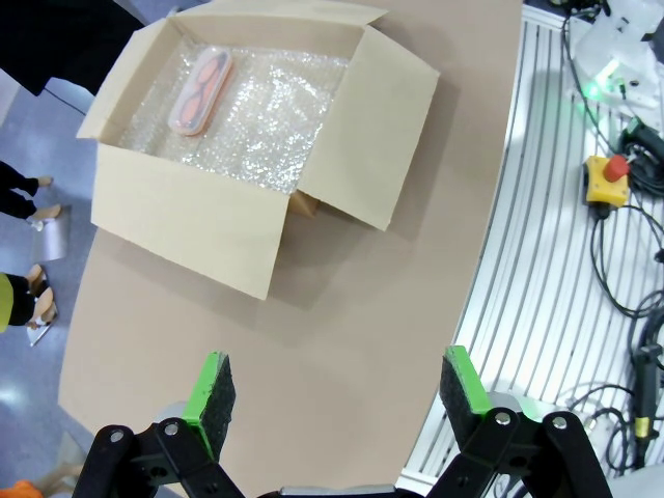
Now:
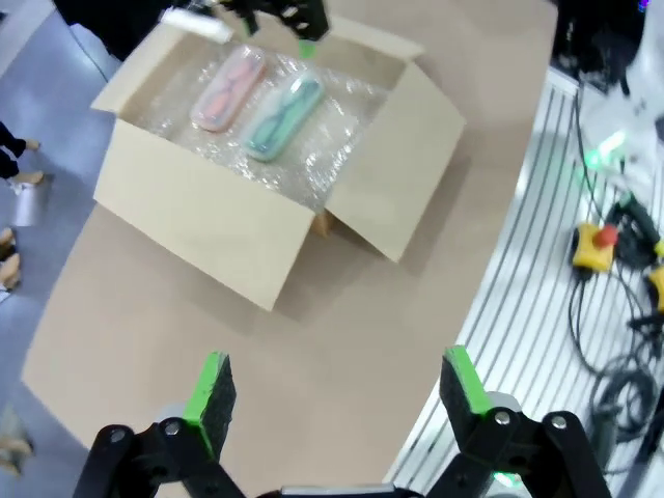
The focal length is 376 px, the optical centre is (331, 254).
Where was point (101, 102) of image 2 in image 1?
[83, 131]
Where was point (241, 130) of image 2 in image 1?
[218, 129]
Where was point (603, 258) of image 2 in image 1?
[618, 192]
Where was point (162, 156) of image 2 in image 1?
[143, 170]
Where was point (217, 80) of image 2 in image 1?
[188, 86]
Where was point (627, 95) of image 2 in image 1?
[609, 16]
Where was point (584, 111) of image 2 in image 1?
[574, 42]
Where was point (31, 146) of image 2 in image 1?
[44, 183]
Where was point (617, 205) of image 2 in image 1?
[625, 133]
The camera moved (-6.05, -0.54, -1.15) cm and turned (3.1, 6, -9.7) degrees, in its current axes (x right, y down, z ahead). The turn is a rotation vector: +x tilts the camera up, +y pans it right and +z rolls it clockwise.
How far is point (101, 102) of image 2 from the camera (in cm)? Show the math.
In image 1: (83, 131)
Lens distortion: too large to triangulate
Estimated depth: about 50.5 cm
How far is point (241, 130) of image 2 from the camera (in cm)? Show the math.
In image 1: (218, 129)
Lens distortion: too large to triangulate
Estimated depth: about 55.8 cm
